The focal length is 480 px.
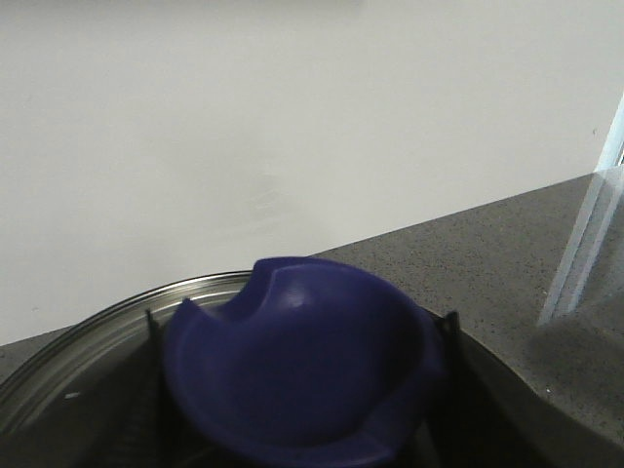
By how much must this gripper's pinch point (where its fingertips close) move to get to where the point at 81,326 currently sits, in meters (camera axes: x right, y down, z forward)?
(-0.077, 0.004, 0.045)

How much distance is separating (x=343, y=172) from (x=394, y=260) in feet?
0.319

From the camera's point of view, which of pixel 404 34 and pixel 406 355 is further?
pixel 404 34

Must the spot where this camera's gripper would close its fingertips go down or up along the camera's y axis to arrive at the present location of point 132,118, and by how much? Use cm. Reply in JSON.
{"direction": "up", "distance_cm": 10.0}

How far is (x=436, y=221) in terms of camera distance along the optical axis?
521mm

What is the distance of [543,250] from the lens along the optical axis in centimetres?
48.9

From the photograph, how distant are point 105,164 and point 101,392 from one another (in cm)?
29.6

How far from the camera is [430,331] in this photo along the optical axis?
0.106 meters

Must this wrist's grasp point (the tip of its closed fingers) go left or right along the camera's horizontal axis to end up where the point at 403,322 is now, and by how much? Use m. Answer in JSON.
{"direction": "right", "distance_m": 0.022}

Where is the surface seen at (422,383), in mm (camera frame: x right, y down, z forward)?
(22, 34, 97)

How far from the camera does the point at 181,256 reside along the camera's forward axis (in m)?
0.413

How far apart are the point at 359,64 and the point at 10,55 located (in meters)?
0.252

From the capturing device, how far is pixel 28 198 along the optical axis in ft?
1.082

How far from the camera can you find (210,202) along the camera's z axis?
400 millimetres

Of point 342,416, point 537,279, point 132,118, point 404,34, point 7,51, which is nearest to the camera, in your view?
point 342,416

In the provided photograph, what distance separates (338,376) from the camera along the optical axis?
10.8cm

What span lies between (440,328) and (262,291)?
0.142 feet

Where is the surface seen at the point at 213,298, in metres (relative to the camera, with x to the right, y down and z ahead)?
(-0.037, 0.031, 0.179)

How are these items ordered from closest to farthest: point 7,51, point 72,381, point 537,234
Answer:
1. point 72,381
2. point 7,51
3. point 537,234

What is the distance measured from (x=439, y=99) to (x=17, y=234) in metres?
0.377

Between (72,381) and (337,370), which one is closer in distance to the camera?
(337,370)

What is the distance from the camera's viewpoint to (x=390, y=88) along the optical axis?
43.6 cm

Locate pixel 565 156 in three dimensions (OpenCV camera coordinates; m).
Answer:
(0.322, -0.074, 0.616)

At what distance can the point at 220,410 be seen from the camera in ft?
0.311

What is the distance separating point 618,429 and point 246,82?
35.5cm

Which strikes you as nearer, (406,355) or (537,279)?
(406,355)

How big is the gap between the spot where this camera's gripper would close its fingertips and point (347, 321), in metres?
0.011
